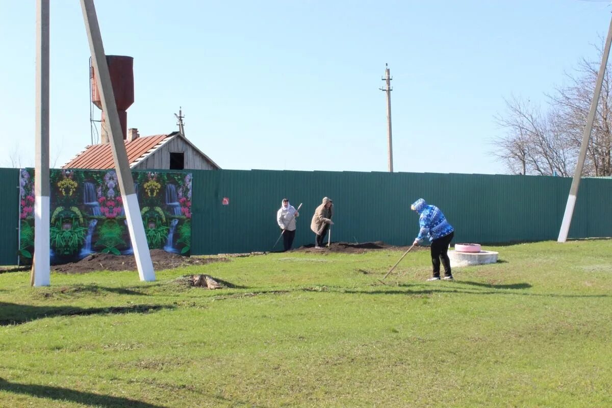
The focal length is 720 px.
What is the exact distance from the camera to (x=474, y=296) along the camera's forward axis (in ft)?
36.4

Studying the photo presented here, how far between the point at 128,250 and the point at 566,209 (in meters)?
13.4

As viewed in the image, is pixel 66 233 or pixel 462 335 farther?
pixel 66 233

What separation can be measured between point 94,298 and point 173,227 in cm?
713

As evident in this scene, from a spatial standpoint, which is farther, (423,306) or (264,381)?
(423,306)

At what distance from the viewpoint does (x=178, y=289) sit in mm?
11320

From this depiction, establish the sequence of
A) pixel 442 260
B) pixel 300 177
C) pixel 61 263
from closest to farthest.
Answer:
pixel 442 260, pixel 61 263, pixel 300 177

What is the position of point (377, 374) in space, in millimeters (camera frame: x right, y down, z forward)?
(690, 1649, 6980)

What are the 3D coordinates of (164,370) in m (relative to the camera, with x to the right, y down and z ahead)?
(-1.31, 1.54, 6.68)

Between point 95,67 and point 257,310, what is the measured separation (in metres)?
4.94

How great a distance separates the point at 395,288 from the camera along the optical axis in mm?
11625

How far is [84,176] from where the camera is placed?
1623cm

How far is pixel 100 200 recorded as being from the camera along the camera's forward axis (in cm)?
1634

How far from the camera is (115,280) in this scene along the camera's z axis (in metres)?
12.5

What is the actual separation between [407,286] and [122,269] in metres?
5.98

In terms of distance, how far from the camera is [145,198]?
1702 cm

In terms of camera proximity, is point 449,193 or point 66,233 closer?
point 66,233

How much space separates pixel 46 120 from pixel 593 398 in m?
8.94

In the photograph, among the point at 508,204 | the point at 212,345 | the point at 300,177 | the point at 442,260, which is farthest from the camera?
the point at 508,204

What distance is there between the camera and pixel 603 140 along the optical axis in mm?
33250

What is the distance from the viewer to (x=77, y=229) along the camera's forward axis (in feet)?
52.9

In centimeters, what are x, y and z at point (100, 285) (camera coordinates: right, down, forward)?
(-323, 128, 1129)

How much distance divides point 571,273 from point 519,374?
7.23m
